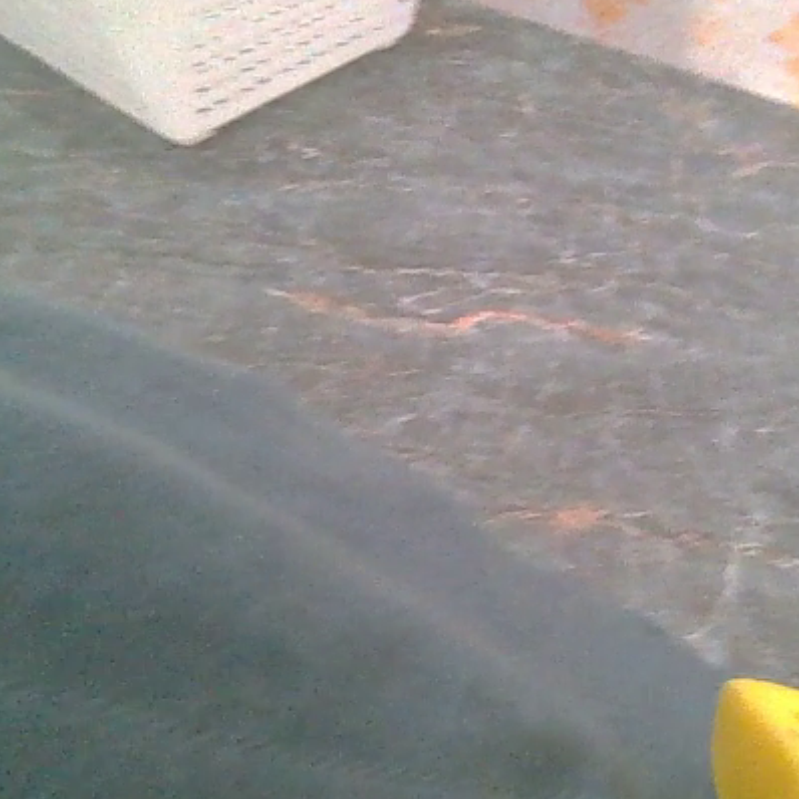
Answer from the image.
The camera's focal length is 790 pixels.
(1) In the camera's picture, would you move the gripper up or down to point at the white basket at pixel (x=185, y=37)?
Solution: up
(2) gripper to the white basket: go left or go right?
Solution: left
(3) Distance from the jaw tips to the white basket along the approach axis?
Solution: 357 millimeters
